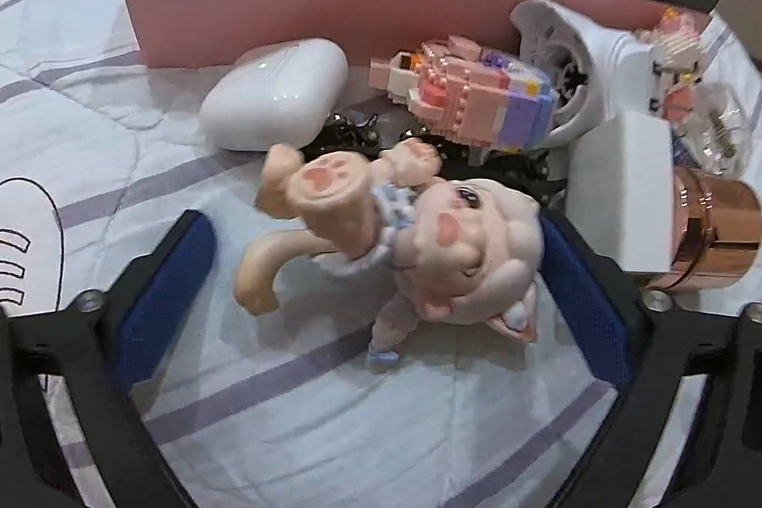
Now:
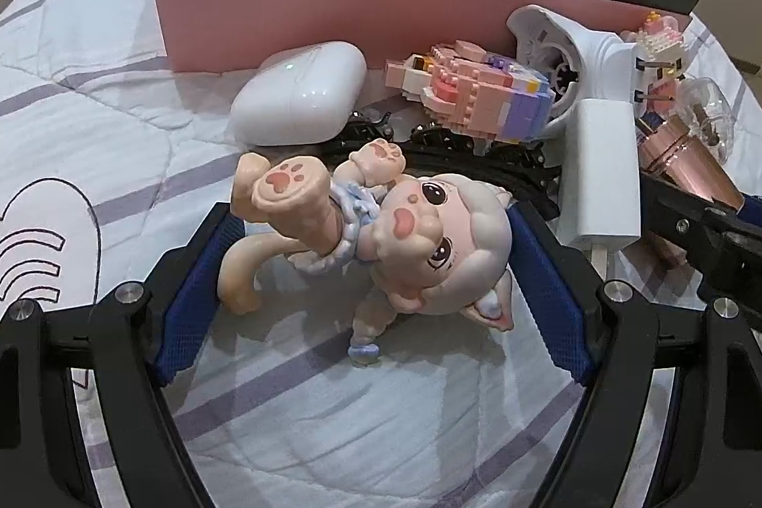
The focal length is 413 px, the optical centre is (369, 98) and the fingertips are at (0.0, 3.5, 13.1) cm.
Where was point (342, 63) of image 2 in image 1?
[321, 62]
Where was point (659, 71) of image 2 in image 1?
[675, 76]
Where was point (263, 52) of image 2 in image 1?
[240, 47]
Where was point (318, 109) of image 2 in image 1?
[292, 111]
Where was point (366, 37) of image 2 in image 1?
[352, 32]
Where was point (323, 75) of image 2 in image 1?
[299, 75]
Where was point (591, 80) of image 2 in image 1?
[602, 84]
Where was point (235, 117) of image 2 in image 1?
[205, 118]
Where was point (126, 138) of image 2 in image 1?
[94, 138]
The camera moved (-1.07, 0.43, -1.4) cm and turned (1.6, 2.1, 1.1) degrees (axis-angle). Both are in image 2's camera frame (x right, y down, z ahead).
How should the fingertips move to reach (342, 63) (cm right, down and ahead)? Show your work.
Match in image 1: (321, 62)
Lens distortion: small
Corrected for the turn = (321, 62) rotated by (-1.6, -2.1, -1.1) degrees = (305, 75)
Disparity in x = 305 - 342 = -37 px
Pixels from centre = 305 - 369 = -64 px
Depth = (focal length * move right - pixels from centre * move ahead) / disparity = (413 * (-1.07) - (-64) * (-1.4)) / (-37) = (-441.91 - 89.6) / (-37) = -531.51 / (-37) = 14.4 cm
Right of the camera = (x - centre x) * depth / focal length = (342 - 369) * 14.4 / 413 = -0.9 cm
Down from the camera = (y - centre y) * depth / focal length = (63 - 98) * 14.4 / 413 = -1.2 cm
Offset = (right, down, depth) - fingertips = (-0.9, -1.2, 14.4) - (0.0, 3.5, 13.1) = (-0.9, -4.7, 1.3) cm
Between the fingers? no
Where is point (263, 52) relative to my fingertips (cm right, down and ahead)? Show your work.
Match in image 1: (240, 47)
Lens distortion: small
Corrected for the turn = (240, 47) rotated by (-1.6, -2.1, -1.1) degrees = (223, 61)
Disparity in x = 223 - 263 = -40 px
Pixels from centre = 223 - 369 = -146 px
Depth = (focal length * move right - pixels from centre * move ahead) / disparity = (413 * (-1.07) - (-146) * (-1.4)) / (-40) = (-441.91 - 204.4) / (-40) = -646.31 / (-40) = 16.2 cm
Right of the camera: about -4.3 cm
Down from the camera: about -1.8 cm
Offset = (right, down, depth) - fingertips = (-4.3, -1.8, 16.2) - (0.0, 3.5, 13.1) = (-4.3, -5.3, 3.1) cm
Between the fingers? no
